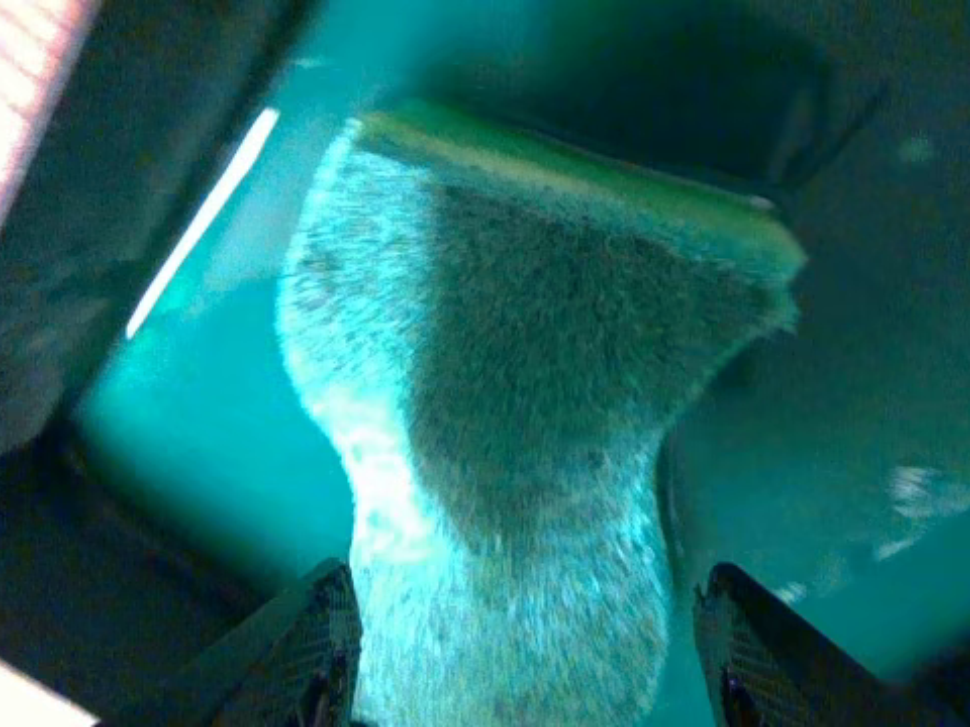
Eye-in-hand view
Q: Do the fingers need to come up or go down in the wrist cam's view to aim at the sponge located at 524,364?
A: Up.
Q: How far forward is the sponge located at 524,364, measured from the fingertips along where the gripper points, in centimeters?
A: Approximately 2.2 cm.
